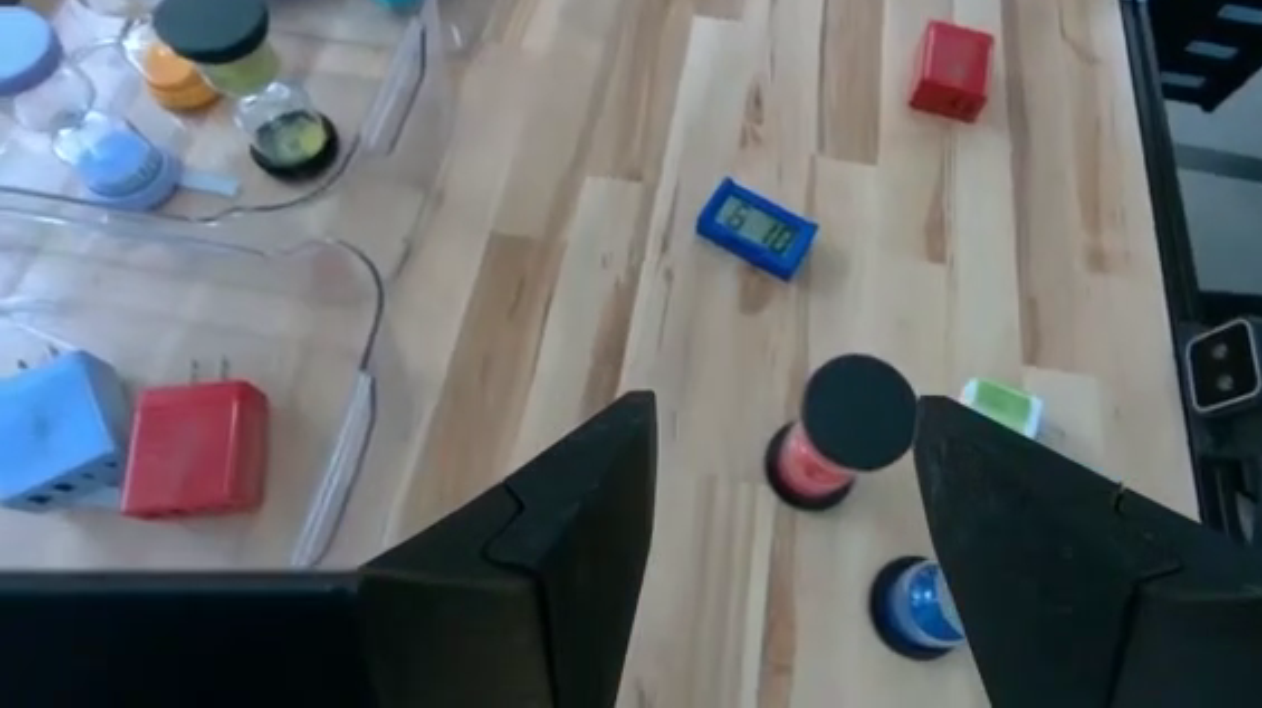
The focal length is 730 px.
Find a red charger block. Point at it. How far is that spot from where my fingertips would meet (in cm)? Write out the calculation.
Where the fingertips would meet: pixel (787, 438), depth ≈ 11.0 cm
Red charger block: pixel (195, 472), depth ≈ 30.8 cm
Forward = object depth − fingertip depth = 30.8 − 11.0 = 19.8 cm
Right of the fingertips ≈ -23.6 cm
Down from the fingertips ≈ 5.0 cm
Straight-line distance = √(forward² + right² + down²) = √(19.8² + (-23.6)² + 5.0²) = 31.2 cm
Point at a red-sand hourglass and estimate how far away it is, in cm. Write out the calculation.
Pixel: (845, 438)
Edges: (802, 398), (875, 470)
Size in the image = √((875 − 802)² + (470 − 398)²) = 103 px
True size ≈ 3.9 cm
Distance from the camera = focal length × true size / size in the image = 730 × 3.9 / 103 = 27.6 cm
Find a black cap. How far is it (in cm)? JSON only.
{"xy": [211, 14], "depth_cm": 32.2}
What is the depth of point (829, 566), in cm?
35.0
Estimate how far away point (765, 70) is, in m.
0.48
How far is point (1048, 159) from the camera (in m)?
0.47
